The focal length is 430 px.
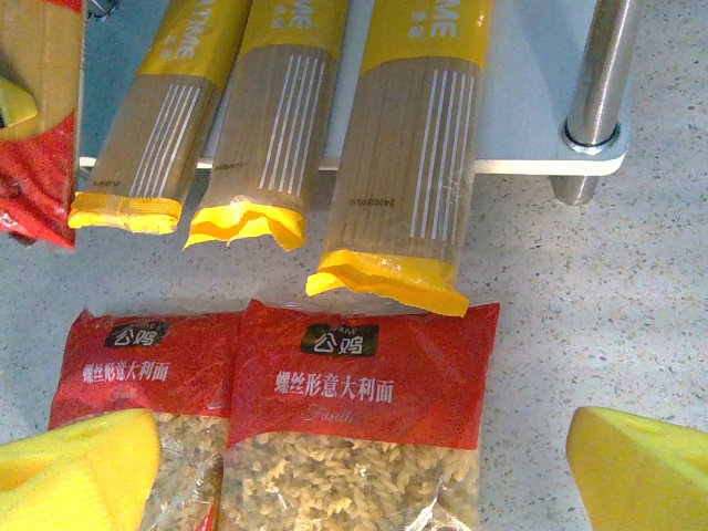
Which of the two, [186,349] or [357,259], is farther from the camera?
[186,349]

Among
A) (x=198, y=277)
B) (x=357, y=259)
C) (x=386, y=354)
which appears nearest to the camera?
(x=357, y=259)

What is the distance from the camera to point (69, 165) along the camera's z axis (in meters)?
0.32

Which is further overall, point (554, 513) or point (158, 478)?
point (158, 478)

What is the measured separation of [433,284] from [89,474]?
17.3 centimetres

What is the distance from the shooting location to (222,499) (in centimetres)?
26.8

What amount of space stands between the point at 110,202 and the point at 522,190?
297mm

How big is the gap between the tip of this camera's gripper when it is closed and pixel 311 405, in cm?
17.4

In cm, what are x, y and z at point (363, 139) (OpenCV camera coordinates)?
(0.5, -8.0, 26.8)

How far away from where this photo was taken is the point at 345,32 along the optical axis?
32.6 centimetres

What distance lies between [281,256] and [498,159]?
0.19 meters

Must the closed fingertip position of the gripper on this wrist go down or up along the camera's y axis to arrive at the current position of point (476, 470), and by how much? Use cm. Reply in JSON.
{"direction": "down", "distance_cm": 7.9}

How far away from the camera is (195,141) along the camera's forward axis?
311 millimetres

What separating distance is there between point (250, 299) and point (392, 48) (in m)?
0.21

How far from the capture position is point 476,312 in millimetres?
271

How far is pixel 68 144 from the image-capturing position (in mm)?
317

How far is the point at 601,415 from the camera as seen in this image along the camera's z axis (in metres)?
0.08

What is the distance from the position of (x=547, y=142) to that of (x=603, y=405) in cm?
16.0

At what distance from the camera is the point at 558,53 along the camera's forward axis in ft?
0.88

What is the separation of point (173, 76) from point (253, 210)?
0.15m

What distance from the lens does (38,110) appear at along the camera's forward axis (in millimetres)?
307

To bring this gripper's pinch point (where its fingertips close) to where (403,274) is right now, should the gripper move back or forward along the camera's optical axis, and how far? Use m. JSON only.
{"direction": "forward", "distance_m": 0.134}

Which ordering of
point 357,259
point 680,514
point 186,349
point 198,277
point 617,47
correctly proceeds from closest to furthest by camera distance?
point 680,514 → point 617,47 → point 357,259 → point 186,349 → point 198,277

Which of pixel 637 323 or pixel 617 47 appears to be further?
pixel 637 323

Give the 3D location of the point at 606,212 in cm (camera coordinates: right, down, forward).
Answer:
(17.1, -3.9, 29.3)

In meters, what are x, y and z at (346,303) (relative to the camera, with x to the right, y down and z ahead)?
(-0.007, 0.025, 0.325)

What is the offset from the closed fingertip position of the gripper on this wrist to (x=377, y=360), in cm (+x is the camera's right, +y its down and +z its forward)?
(1.2, 2.0, 16.8)
